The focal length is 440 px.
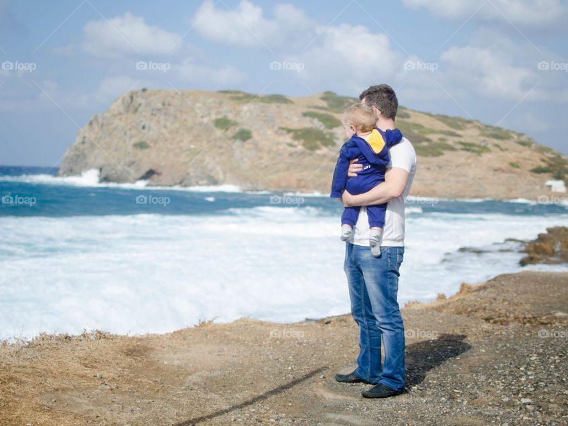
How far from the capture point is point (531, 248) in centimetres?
1571

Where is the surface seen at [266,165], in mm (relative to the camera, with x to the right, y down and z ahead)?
(-2041, -5619, 52059)

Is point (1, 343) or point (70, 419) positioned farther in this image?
point (1, 343)

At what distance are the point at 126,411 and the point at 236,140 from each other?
54.1 metres

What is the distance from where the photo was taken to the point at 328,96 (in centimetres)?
7970

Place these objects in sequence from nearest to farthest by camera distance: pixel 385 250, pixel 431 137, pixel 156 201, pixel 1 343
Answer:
pixel 385 250
pixel 1 343
pixel 156 201
pixel 431 137

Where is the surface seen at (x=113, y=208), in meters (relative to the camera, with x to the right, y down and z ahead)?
(-10.36, -0.27, 26.41)

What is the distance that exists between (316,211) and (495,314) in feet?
74.4

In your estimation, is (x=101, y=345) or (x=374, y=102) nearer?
(x=374, y=102)

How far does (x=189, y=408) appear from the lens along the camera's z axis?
131 inches

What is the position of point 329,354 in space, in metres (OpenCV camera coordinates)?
(0.52, 1.59, 4.96)

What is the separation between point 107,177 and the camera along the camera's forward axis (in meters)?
57.1

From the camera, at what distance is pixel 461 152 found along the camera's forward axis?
55.3 metres

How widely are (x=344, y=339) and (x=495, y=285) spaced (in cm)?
500

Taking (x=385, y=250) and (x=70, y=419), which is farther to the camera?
(x=385, y=250)

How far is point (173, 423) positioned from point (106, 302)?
18.8 feet

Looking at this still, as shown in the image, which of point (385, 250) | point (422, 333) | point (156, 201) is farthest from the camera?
point (156, 201)

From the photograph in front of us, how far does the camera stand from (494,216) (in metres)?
30.9

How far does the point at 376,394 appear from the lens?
359 centimetres

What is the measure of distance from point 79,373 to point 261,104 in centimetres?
6134

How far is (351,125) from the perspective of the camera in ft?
11.4

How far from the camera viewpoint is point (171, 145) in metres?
56.6

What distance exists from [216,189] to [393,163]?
152ft
